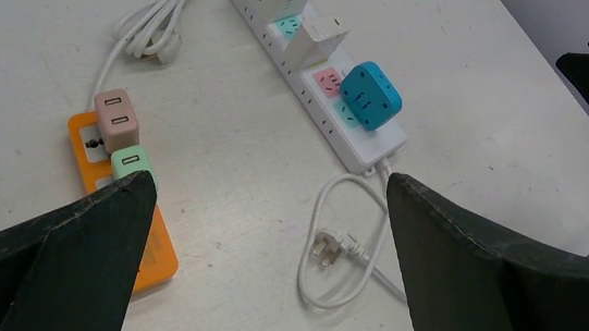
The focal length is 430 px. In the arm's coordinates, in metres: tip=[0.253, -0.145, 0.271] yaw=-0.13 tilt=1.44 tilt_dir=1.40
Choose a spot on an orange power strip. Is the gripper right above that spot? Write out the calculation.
Orange power strip: at (158, 264)
Spot straight below the gripper: (168, 304)
Gap right in the picture ≈ -0.015 m
Gap up in the picture ≈ 0.024 m
Picture right, in the arm's axes = (cos(yaw), sin(yaw)) = (cos(-0.13), sin(-0.13)) = (0.992, -0.130)
Picture up, in the arm's axes = (-sin(yaw), cos(yaw)) = (0.130, 0.992)
Move = gap right × picture right + gap up × picture up = -0.015 × (0.992, -0.130) + 0.024 × (0.130, 0.992) = (-0.012, 0.026) m
New position = tip + move = (0.253, -0.145) + (-0.012, 0.026) = (0.241, -0.119) m
Distance to move = √((-0.012)² + 0.026²) = 0.029 m
Lined up (within 0.02 m)? 0.029 ≥ 0.02, so no
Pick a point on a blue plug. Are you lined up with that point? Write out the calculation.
Blue plug: at (369, 92)
Spot straight below the gripper: (168, 304)
Gap right in the picture ≈ 0.164 m
Gap up in the picture ≈ 0.208 m
Picture right, in the arm's axes = (cos(yaw), sin(yaw)) = (cos(-0.13), sin(-0.13)) = (0.992, -0.130)
Picture up, in the arm's axes = (-sin(yaw), cos(yaw)) = (0.130, 0.992)
Move = gap right × picture right + gap up × picture up = 0.164 × (0.992, -0.130) + 0.208 × (0.130, 0.992) = (0.190, 0.185) m
New position = tip + move = (0.253, -0.145) + (0.190, 0.185) = (0.443, 0.040) m
Distance to move = √(0.190² + 0.185²) = 0.265 m
Lined up (within 0.02 m)? 0.265 ≥ 0.02, so no
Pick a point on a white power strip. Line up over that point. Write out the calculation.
White power strip: at (362, 147)
Spot straight below the gripper: (168, 304)
Gap right in the picture ≈ 0.176 m
Gap up in the picture ≈ 0.167 m
Picture right, in the arm's axes = (cos(yaw), sin(yaw)) = (cos(-0.13), sin(-0.13)) = (0.992, -0.130)
Picture up, in the arm's axes = (-sin(yaw), cos(yaw)) = (0.130, 0.992)
Move = gap right × picture right + gap up × picture up = 0.176 × (0.992, -0.130) + 0.167 × (0.130, 0.992) = (0.196, 0.143) m
New position = tip + move = (0.253, -0.145) + (0.196, 0.143) = (0.449, -0.002) m
Distance to move = √(0.196² + 0.143²) = 0.243 m
Lined up before moving (within 0.02 m)? 0.243 ≥ 0.02, so no
